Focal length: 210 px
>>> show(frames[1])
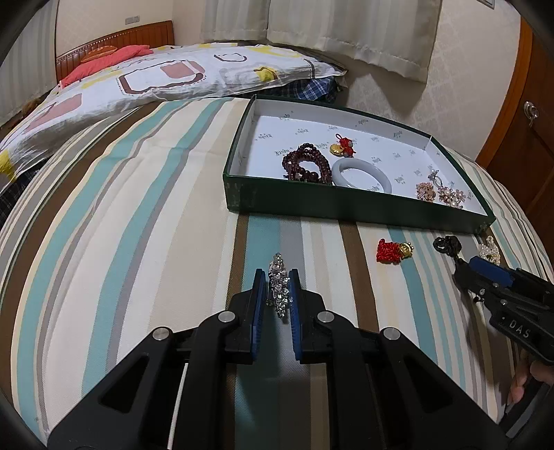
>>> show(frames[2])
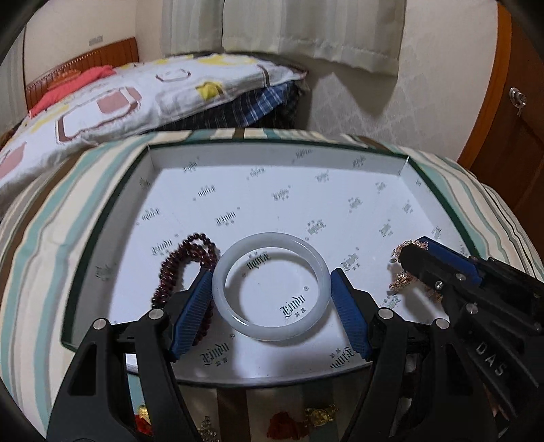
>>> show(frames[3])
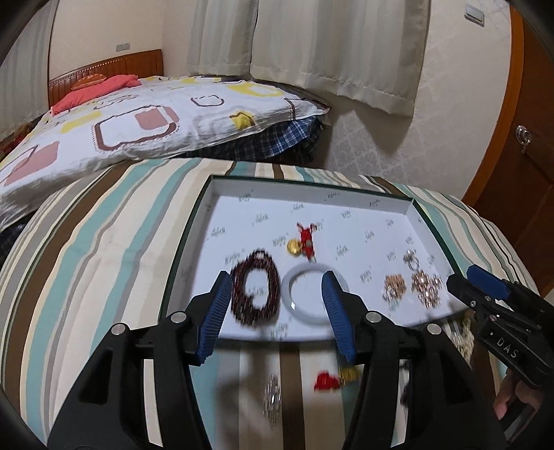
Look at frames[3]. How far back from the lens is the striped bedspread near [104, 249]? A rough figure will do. 0.19 m.
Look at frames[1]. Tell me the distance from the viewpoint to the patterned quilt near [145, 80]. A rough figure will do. 0.41 m.
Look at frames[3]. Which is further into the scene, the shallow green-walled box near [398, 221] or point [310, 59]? Point [310, 59].
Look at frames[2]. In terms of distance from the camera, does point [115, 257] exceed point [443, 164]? No.
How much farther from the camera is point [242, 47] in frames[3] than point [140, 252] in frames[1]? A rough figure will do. 0.76 m.
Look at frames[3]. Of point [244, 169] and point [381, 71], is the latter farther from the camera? Yes.
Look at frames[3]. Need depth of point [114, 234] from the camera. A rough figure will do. 0.21 m.
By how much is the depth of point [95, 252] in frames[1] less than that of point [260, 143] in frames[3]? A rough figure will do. 0.62 m.
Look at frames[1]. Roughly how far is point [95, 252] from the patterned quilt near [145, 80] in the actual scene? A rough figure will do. 0.55 m.
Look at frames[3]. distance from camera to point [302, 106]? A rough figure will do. 0.78 m.
